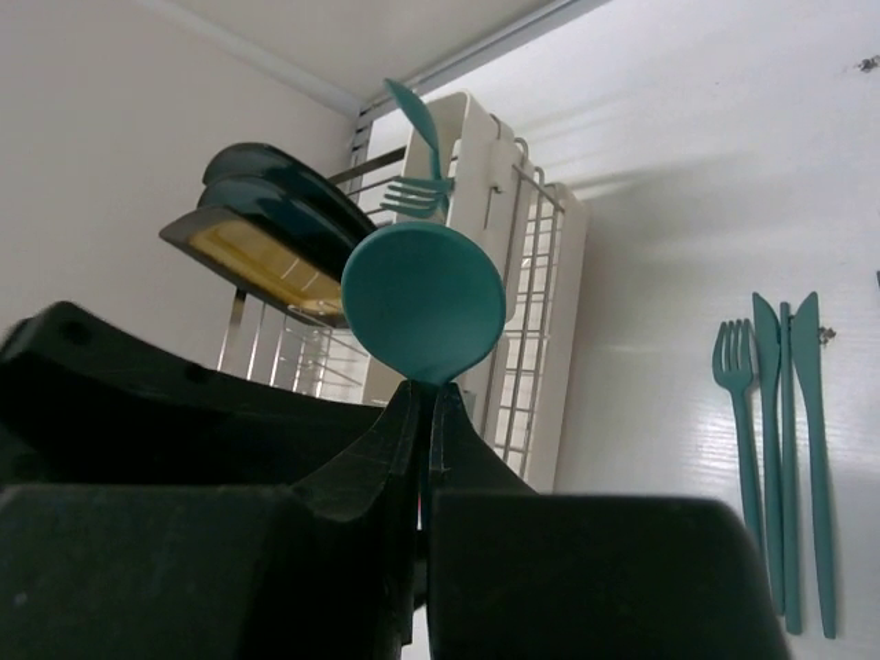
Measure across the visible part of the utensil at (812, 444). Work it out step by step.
Actual span ≈ 18.2 cm
Opposite edges: (803, 302), (824, 633)
Span in pixels = sqrt((824 - 803)^2 + (633 - 302)^2) = 332 px
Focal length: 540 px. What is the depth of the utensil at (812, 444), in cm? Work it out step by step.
Depth = focal length * actual span / span in pixels = 540 * 18.2 / 332 = 29.6 cm
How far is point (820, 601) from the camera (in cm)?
28.6
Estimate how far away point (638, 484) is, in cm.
37.5
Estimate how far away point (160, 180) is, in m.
0.67
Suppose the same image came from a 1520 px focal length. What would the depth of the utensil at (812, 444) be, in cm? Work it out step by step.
Depth = focal length * actual span / span in pixels = 1520 * 18.2 / 332 = 83.3 cm
